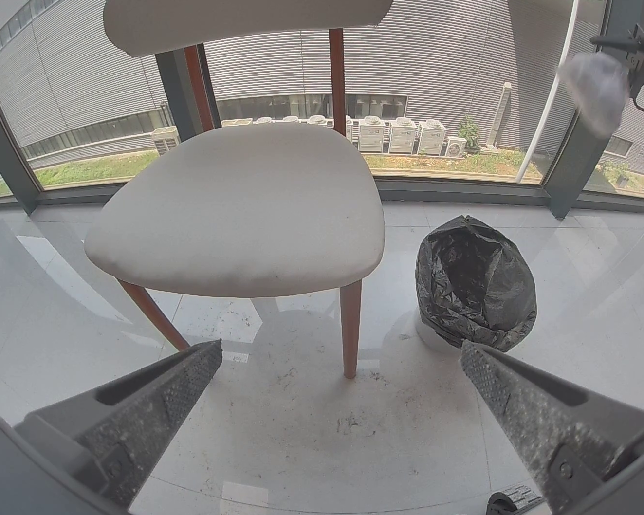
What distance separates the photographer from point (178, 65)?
1.721 ft

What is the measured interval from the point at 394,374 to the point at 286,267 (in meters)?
0.462

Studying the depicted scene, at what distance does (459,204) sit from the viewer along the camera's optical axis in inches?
36.42

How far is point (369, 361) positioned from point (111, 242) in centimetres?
55.9

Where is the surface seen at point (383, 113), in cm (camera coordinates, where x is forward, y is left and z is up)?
(76.5, -21.0, 49.0)

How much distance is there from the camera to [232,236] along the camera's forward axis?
0.268 m

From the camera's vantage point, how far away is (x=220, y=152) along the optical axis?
381 millimetres

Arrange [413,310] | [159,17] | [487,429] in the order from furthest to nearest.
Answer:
1. [413,310]
2. [487,429]
3. [159,17]

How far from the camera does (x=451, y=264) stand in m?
0.454

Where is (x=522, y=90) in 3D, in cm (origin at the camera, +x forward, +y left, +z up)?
(61.3, -71.2, 57.1)

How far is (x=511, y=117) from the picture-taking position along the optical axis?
69.9 cm

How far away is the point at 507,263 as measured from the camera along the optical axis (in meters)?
0.407

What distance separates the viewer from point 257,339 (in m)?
0.634

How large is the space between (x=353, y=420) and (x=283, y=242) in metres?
0.456

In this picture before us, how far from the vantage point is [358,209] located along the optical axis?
0.301 m

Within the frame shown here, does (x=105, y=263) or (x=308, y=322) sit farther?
(x=308, y=322)

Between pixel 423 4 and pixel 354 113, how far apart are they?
0.420 metres

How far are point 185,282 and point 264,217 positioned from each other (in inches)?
4.40

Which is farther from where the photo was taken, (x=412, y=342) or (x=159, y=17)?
(x=412, y=342)

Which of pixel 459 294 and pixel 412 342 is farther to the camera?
pixel 412 342

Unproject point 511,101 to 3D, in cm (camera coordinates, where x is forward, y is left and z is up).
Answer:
(65.4, -68.3, 53.9)

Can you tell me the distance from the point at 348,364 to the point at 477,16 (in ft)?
3.347

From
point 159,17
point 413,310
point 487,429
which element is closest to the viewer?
point 159,17
